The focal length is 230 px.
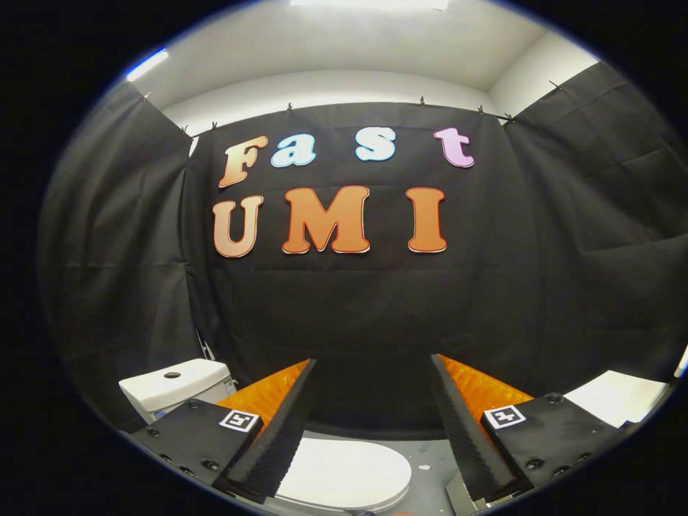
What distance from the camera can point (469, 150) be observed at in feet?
3.117

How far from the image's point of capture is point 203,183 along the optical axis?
1177 mm

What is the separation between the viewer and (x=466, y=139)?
0.954 metres

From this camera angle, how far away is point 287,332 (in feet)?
3.453

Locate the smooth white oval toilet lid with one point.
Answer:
(348, 474)

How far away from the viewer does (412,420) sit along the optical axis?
3.151 feet

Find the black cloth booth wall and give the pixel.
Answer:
(375, 309)

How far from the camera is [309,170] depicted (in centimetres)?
106.2

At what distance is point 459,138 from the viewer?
962mm

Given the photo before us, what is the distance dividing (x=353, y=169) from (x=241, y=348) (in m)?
1.246

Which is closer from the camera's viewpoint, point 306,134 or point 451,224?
point 451,224

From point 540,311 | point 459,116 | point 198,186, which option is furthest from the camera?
point 198,186

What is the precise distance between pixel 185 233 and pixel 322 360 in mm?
1119

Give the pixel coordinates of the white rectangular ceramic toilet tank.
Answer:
(172, 388)

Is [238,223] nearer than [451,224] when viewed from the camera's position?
No

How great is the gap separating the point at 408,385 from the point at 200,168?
190.3cm

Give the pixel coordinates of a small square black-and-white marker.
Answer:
(239,419)

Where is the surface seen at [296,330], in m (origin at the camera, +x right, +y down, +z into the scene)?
(-0.237, 0.395, 1.043)

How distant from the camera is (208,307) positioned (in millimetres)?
1153

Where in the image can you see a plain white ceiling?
(369,51)

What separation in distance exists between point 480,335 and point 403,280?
0.480 m

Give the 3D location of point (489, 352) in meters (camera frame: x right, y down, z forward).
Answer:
(0.673, 0.517, 0.841)
